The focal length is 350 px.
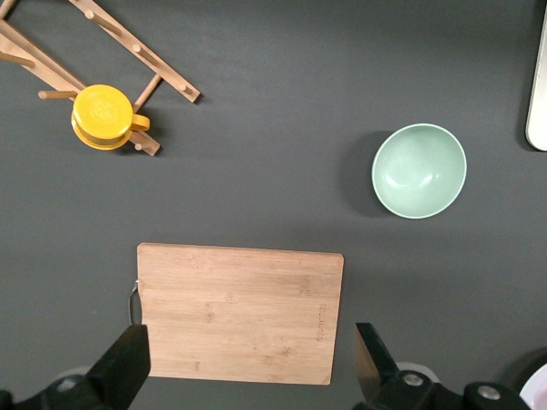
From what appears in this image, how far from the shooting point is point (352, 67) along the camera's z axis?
52.2cm

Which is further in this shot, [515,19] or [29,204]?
[29,204]

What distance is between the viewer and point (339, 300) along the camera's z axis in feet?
1.931

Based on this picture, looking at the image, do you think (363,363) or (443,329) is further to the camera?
(443,329)

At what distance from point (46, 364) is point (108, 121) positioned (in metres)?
0.467

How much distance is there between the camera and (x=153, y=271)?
565 millimetres

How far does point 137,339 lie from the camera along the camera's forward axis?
13.7 centimetres

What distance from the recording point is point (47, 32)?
0.509m

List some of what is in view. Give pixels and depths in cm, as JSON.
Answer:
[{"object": "board", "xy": [239, 313], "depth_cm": 57.9}, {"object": "yellow cup", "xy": [104, 118], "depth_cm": 42.9}, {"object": "green bowl", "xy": [418, 170], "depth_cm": 53.7}]

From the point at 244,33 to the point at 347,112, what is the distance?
0.190 metres

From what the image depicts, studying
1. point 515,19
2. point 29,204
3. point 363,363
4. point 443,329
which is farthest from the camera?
point 443,329

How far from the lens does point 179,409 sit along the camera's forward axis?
62.7cm

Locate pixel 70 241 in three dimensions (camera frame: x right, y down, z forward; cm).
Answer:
(-33.1, 6.0, 56.9)

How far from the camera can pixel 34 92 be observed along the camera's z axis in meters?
0.525

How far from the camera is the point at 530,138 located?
0.534 meters

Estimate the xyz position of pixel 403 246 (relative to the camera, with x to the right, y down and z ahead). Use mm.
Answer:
(213, 68, 573)

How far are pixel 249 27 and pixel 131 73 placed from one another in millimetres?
185

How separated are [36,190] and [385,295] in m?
0.590
